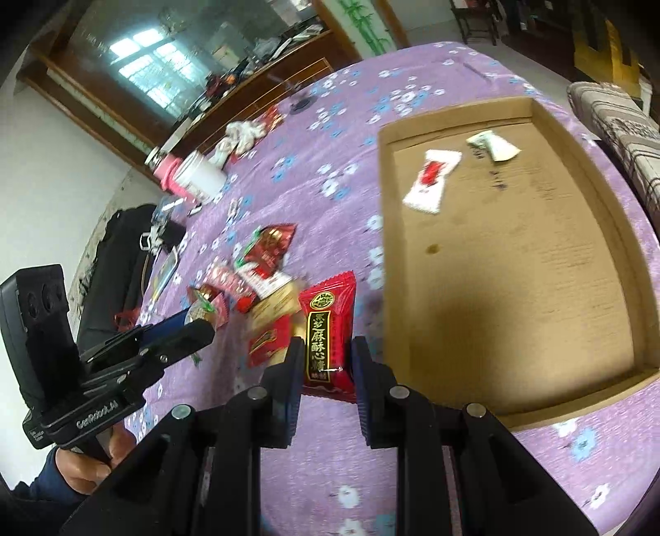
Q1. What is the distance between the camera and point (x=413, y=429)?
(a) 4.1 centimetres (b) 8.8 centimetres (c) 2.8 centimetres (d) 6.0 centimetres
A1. (d) 6.0 centimetres

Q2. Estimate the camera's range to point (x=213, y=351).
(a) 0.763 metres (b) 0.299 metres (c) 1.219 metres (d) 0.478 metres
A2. (b) 0.299 metres

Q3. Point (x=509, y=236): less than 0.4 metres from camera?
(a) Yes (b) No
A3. (a) Yes

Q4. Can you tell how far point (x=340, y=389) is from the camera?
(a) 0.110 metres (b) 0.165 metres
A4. (a) 0.110 metres

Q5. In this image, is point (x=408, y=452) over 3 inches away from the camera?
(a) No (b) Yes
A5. (a) No

